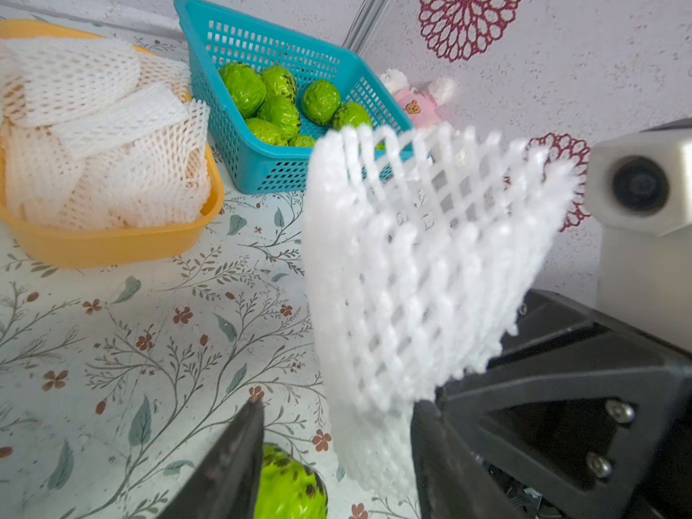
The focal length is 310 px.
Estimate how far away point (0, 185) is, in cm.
21.8
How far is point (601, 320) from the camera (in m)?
0.110
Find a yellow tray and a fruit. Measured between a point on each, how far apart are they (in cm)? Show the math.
Yellow tray: pixel (62, 248), depth ~ 22.8 cm
Fruit: pixel (322, 100), depth ~ 54.0 cm
Offset in the image plane ~ 28.4 cm
Depth offset = 54.0 - 22.8 = 31.2 cm
Straight-line distance = sqrt(offset in the image plane**2 + depth offset**2) = sqrt(28.4**2 + 31.2**2) = 42.2 cm
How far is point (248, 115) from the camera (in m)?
0.448
